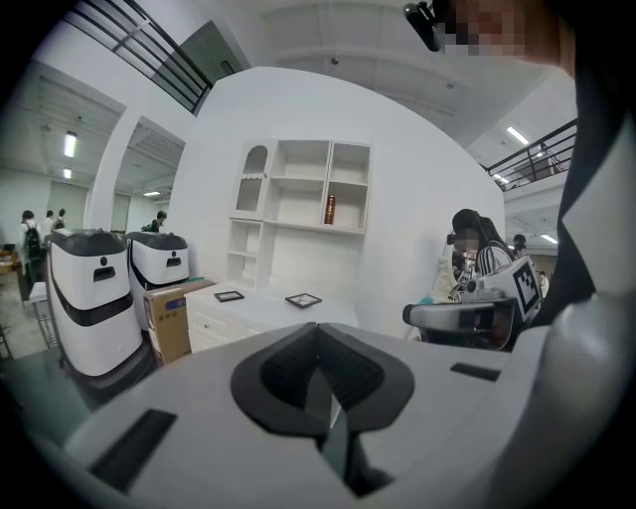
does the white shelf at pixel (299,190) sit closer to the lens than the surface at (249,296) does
no
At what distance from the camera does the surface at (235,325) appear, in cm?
About 66.8 centimetres.
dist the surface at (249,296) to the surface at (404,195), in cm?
About 143.3 centimetres apart.
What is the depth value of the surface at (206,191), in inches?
About 53.5 inches from the camera.
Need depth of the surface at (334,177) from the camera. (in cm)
That's 120.0 centimetres.
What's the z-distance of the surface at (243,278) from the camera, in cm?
Around 123.6 centimetres.
